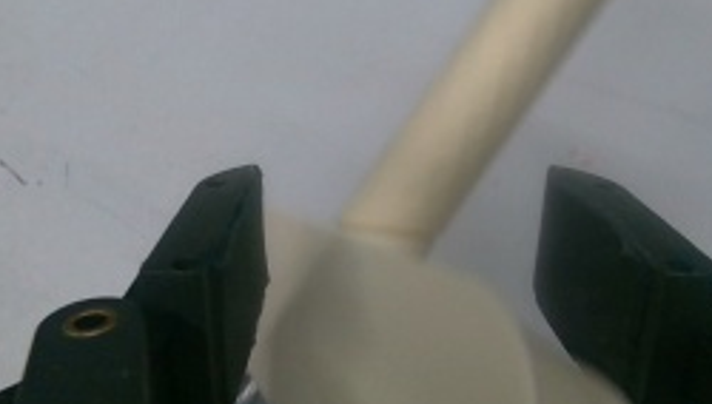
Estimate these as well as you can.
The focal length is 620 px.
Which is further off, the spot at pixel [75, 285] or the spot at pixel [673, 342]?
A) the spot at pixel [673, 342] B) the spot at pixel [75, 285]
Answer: B)
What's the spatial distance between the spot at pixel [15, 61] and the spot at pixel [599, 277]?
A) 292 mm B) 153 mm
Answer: A)
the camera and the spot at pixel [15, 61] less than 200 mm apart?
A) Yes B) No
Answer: B)
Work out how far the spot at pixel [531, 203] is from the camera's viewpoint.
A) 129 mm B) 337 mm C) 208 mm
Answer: C)
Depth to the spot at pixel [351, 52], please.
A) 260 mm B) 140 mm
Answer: A)
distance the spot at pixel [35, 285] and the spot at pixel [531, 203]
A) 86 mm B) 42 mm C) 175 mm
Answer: C)
